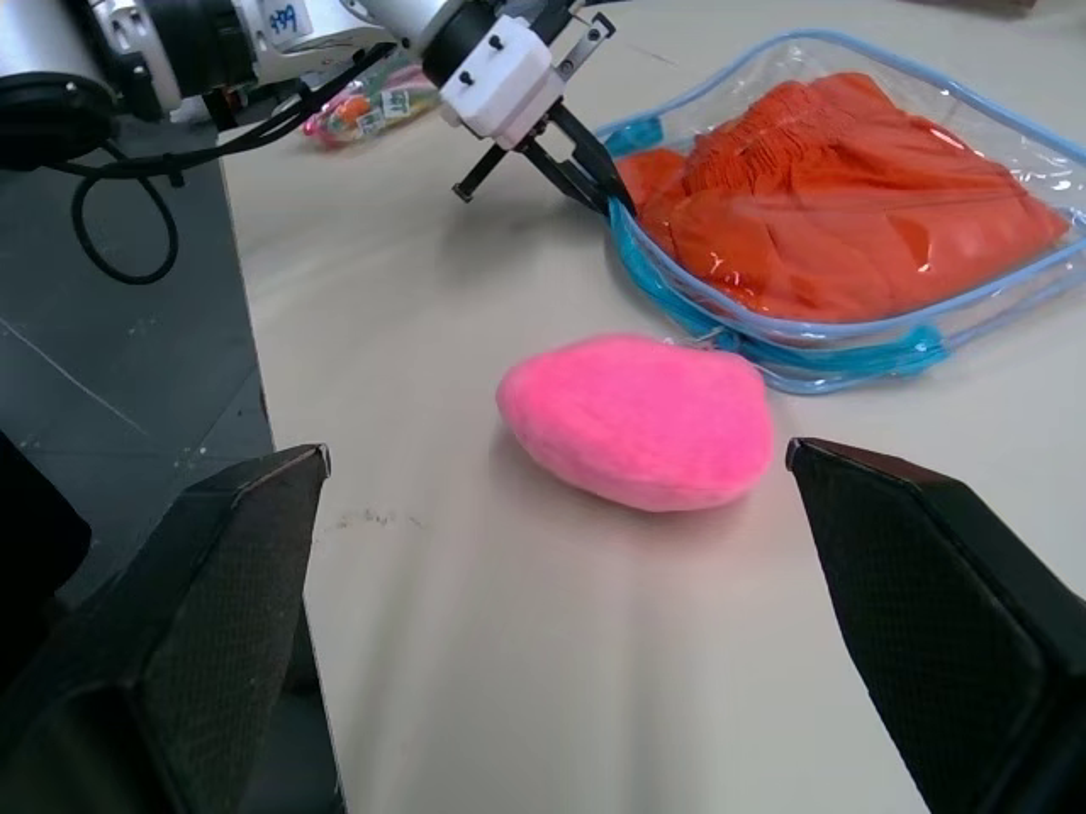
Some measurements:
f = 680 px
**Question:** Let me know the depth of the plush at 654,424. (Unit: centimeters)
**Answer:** Around 22.2 centimeters

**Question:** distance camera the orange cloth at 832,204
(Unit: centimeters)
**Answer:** Around 31.7 centimeters

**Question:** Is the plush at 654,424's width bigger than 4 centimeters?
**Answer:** Yes

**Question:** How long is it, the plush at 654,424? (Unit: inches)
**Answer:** Around 3.7 inches

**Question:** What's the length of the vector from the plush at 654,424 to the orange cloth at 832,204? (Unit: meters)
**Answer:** Around 0.173 meters

